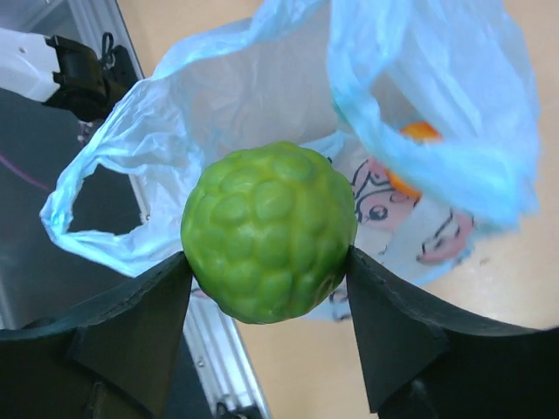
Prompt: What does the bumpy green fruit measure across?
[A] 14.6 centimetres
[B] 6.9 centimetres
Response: B

